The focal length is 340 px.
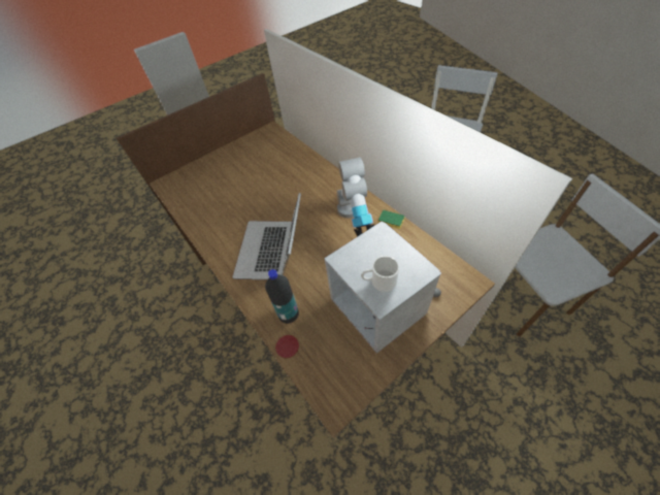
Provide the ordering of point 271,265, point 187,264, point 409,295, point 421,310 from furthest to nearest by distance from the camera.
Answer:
point 187,264 → point 271,265 → point 421,310 → point 409,295

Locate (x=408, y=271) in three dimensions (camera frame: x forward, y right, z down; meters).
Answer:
(1.122, 0.263, 0.081)

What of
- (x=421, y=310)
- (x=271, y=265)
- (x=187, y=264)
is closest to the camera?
(x=421, y=310)

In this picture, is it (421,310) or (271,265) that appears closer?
(421,310)

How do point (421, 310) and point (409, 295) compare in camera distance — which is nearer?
point (409, 295)

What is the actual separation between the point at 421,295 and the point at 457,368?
1152 mm

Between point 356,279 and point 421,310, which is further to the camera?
point 421,310

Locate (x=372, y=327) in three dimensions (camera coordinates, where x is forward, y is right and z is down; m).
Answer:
(1.309, 0.166, 0.311)

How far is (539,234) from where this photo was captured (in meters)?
2.005

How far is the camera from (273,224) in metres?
1.678

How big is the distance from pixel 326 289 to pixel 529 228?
2.651 feet

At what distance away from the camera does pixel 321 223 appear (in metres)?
1.674

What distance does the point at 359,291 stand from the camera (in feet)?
3.584

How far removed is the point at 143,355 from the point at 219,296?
0.599m

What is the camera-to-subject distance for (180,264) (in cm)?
266.2

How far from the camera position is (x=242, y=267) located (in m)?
1.535

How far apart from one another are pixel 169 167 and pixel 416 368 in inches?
74.79

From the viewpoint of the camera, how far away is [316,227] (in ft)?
5.447

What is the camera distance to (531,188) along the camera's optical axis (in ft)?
3.656

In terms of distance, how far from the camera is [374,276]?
1048 millimetres

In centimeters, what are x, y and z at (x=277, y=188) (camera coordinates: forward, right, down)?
(185.2, -28.6, -32.6)

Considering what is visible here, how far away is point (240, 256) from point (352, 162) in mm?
675

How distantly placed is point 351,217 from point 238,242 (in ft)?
1.853
